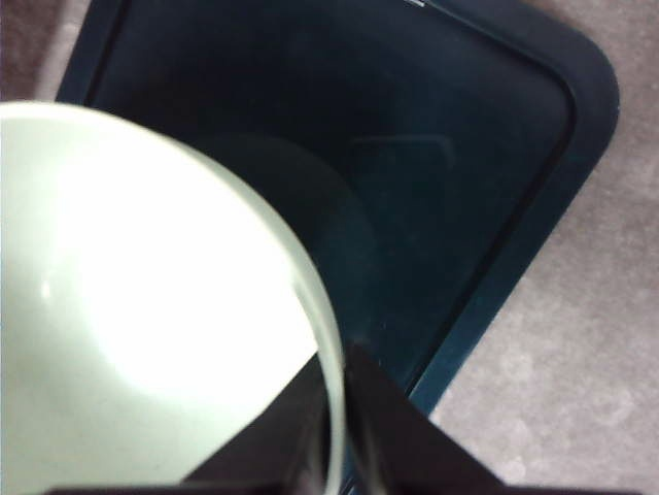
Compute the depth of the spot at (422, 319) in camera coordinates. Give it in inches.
It's 6.1 in away.
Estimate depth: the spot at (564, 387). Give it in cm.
15.7 cm.
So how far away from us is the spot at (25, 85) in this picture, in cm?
About 16.0 cm from the camera.
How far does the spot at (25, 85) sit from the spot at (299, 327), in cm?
Just about 12.7 cm.
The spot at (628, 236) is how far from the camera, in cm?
Somewhere near 14.6 cm.
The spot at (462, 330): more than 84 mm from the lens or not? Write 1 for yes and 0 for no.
1
